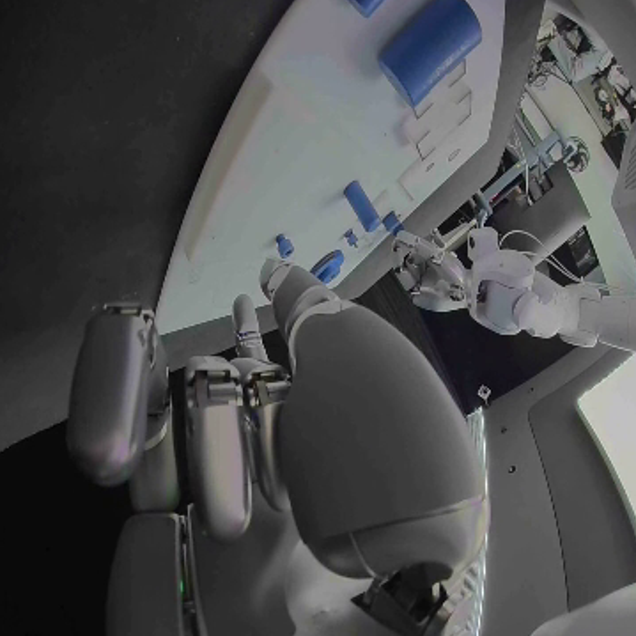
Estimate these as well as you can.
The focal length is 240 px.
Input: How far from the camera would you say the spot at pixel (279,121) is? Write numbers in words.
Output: ten centimetres
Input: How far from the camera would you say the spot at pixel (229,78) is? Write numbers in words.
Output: nine centimetres
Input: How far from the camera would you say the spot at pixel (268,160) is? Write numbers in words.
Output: twelve centimetres
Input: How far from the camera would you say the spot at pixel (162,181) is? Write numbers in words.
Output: ten centimetres
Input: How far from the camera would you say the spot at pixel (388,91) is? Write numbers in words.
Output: fourteen centimetres
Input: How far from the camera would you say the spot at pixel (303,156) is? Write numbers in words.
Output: thirteen centimetres
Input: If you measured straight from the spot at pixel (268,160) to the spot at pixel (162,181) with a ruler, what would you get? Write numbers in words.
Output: six centimetres
